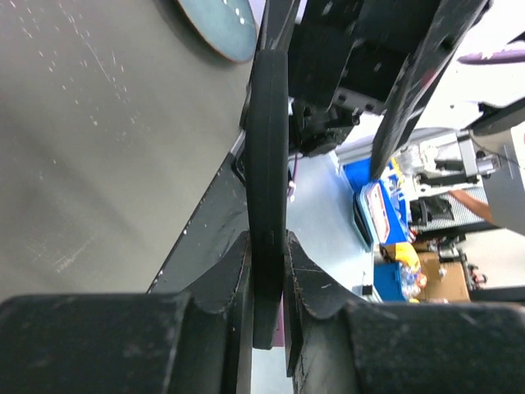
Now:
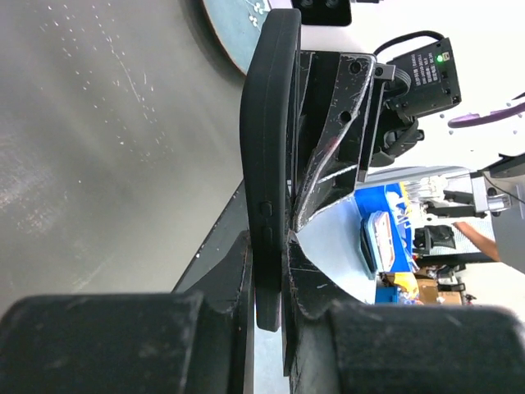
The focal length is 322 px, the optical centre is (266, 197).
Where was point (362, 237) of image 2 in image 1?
[355, 210]
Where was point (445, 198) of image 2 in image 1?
[437, 167]
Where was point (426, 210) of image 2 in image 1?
[420, 181]
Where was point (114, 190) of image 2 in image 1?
[91, 169]
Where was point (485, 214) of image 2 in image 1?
[477, 179]
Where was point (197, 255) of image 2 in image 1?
[184, 232]
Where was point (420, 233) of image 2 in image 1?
[416, 207]
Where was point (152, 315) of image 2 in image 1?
on the gripper
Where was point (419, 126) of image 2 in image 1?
hidden
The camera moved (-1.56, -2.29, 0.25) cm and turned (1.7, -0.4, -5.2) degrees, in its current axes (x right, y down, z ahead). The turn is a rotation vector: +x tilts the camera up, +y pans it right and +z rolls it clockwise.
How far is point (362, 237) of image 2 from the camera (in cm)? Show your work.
In image 1: (355, 210)
Lens distortion: small
Corrected for the turn = (355, 210) rotated by (-1.7, 0.4, 5.2) degrees = (356, 228)
Shift in y = 228 - 237 = -9 px, too small to triangulate
Estimated depth ≈ 83.4 cm
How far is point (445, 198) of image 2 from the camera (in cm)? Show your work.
In image 1: (437, 167)
Lens distortion: small
Corrected for the turn = (437, 167) rotated by (-1.7, 0.4, 5.2) degrees = (441, 192)
Shift in y = 192 - 198 = -6 px, too small to triangulate
Estimated depth ≈ 133.2 cm
